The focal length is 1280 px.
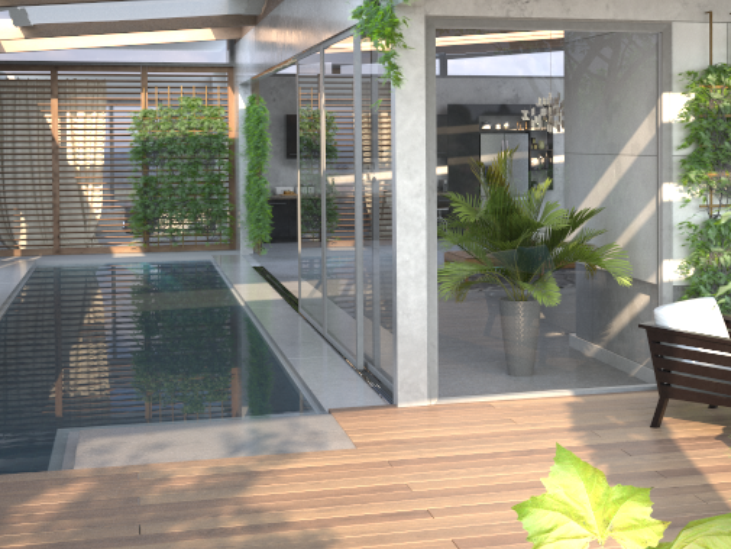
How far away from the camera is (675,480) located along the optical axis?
6770 mm

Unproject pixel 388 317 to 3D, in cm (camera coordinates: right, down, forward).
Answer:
(18, 32, 955)

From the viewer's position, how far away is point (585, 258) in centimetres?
901

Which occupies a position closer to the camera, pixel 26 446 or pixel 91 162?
pixel 26 446

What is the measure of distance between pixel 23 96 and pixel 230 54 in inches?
135

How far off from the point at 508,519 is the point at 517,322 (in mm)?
2921

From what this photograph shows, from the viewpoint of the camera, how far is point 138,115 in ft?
69.9

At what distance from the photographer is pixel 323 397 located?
9.37 meters

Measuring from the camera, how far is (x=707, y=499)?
6402 mm

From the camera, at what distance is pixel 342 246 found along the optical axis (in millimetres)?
11035

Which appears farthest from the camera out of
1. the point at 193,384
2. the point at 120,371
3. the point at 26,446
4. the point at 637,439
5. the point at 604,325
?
the point at 120,371

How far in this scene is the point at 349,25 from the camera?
10290 mm

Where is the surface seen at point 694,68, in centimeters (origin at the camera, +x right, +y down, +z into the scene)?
(236, -148, 900)

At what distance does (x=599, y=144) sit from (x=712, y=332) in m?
1.63

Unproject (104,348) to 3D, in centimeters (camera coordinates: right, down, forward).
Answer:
(-237, 66, 1222)

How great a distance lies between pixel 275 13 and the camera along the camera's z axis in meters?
15.4

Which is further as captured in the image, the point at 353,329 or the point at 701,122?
the point at 353,329

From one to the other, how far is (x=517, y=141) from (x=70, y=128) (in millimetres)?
13956

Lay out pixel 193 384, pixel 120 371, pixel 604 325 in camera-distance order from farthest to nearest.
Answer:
pixel 120 371, pixel 193 384, pixel 604 325

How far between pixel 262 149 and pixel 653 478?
13468 millimetres

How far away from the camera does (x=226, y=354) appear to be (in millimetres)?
11736

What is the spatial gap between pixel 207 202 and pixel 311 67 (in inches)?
370

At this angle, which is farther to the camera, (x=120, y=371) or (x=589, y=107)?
(x=120, y=371)
